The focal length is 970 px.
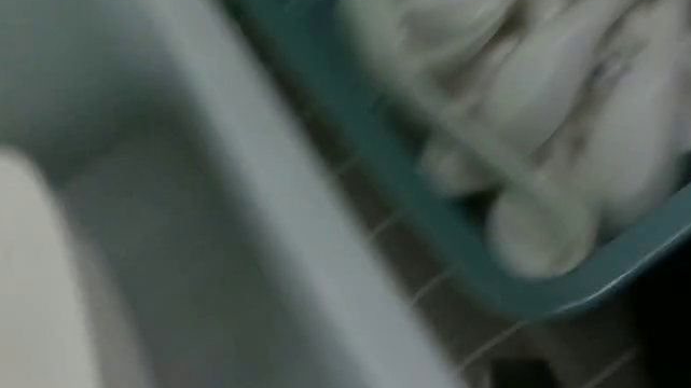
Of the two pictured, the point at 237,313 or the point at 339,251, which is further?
the point at 237,313

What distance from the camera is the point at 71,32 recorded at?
466 millimetres

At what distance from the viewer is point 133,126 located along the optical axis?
0.517 metres

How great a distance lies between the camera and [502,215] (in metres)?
0.383

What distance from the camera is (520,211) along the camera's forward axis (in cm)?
37.9

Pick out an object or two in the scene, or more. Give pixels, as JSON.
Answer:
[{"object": "bin wall", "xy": [272, 230]}]

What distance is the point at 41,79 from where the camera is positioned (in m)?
0.476

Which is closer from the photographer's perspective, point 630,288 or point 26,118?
point 630,288

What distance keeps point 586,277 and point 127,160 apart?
0.887 ft

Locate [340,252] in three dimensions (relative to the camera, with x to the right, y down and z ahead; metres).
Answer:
(-0.002, 0.017, 0.286)

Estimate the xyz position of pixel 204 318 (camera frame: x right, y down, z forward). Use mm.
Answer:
(-65, 57, 453)

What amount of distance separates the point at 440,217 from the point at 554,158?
0.317 feet

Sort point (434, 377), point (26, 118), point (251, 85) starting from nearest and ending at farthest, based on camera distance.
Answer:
1. point (434, 377)
2. point (251, 85)
3. point (26, 118)

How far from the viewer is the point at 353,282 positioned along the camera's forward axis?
281 millimetres

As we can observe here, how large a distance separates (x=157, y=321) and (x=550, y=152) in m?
0.197

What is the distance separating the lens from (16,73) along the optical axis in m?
0.467

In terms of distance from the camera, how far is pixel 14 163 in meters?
0.406

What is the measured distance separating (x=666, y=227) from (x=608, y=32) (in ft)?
0.381
